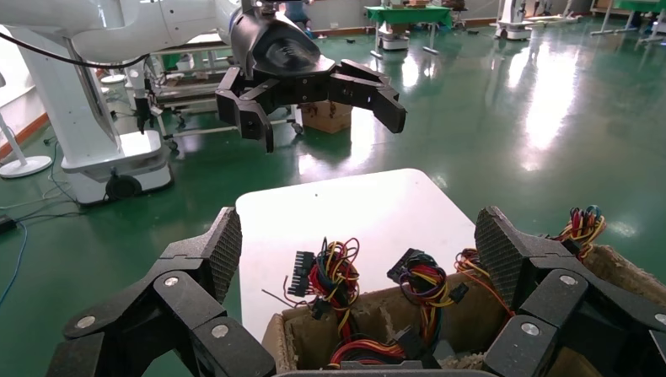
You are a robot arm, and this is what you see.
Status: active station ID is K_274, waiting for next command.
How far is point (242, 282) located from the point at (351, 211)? 0.32 m.
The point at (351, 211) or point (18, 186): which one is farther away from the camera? Point (18, 186).
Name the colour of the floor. Green
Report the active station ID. K_274
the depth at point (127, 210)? 2.10 m.
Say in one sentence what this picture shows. A black gripper is held over a cardboard box of bundled cables beside a white tabletop, with a robot arm reaching in from above.
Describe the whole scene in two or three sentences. In the foreground, two black gripper fingers frame an open cardboard box holding bundles of multicoloured wires with connectors, next to a white surface. A white robot arm with a black gripper extends over it from the upper left. Behind them is a large room with a shiny floor, more equipment and tables with green tops.
